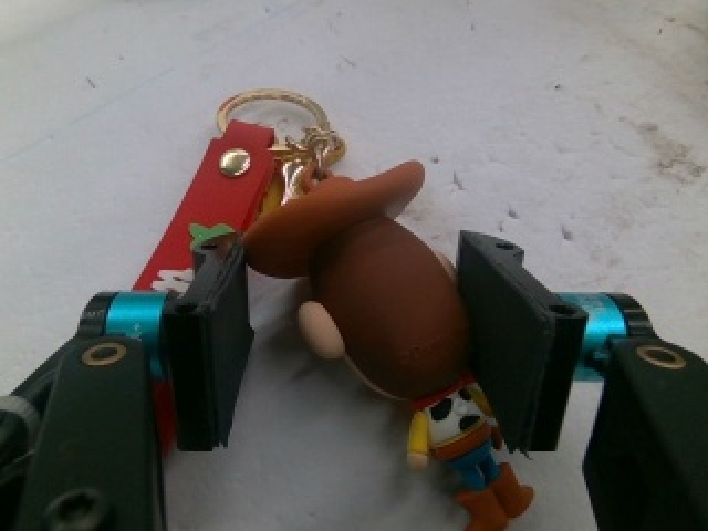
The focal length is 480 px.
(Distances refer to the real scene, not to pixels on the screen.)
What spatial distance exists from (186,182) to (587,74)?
13.0 centimetres

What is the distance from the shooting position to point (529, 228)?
0.129 meters

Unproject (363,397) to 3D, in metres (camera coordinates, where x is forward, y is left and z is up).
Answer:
(0.104, -0.002, -0.028)

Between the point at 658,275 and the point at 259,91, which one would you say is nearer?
the point at 658,275

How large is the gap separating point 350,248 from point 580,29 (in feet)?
0.451

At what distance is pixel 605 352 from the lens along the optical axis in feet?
0.247

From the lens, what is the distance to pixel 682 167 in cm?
14.2

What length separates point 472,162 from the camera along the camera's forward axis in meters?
0.139

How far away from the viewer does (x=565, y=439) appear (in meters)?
0.102

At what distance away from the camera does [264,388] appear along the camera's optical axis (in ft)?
0.340

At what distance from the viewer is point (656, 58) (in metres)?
0.165

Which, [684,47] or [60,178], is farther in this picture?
[684,47]

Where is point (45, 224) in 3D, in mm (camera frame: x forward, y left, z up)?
(120, 82, 11)

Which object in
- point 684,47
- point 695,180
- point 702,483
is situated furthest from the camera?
point 684,47

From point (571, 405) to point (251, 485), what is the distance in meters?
0.065

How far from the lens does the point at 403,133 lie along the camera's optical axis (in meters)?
0.143

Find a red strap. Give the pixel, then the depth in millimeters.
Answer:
[211, 204], 113 millimeters

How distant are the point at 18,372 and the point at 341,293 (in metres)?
0.077
